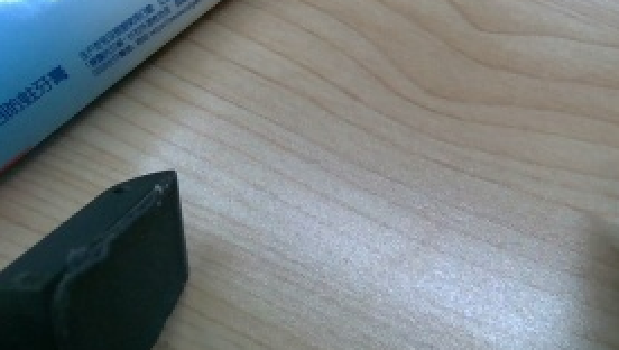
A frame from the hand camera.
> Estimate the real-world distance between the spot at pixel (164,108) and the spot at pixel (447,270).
Around 7.7 cm.
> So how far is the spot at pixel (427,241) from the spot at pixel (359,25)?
Around 6.1 cm.
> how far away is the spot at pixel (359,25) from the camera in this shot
Around 12.8 cm.
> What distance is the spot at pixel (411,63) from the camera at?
Around 12.1 cm.
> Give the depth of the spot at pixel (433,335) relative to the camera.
Around 9.3 cm.
